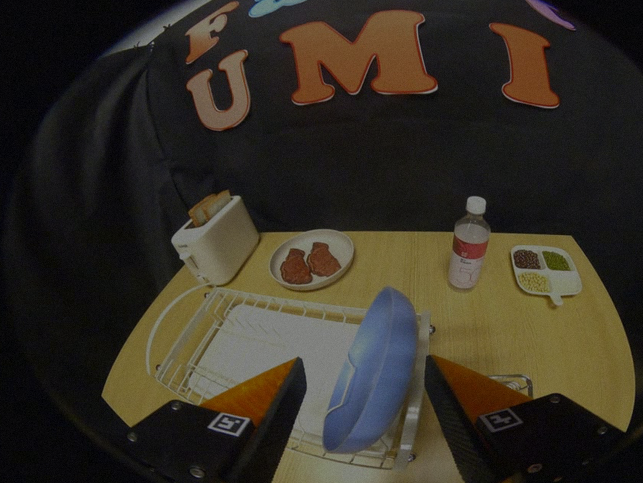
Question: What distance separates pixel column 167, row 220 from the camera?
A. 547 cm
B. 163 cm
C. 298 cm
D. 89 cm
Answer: D

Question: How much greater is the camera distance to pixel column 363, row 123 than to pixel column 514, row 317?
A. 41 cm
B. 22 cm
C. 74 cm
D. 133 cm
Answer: B

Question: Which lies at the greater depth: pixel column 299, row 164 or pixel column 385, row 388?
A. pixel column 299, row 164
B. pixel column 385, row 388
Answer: A

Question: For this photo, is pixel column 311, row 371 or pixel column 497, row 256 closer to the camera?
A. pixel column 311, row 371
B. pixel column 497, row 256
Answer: A

